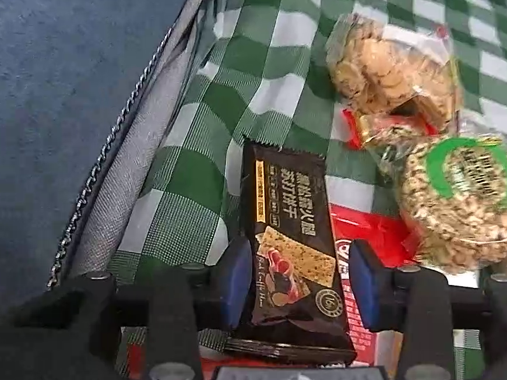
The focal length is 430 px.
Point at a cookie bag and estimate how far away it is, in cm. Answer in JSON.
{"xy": [386, 69], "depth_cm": 26.2}
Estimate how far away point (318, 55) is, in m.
0.295
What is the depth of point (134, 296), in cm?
8.7
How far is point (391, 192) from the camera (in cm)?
25.3
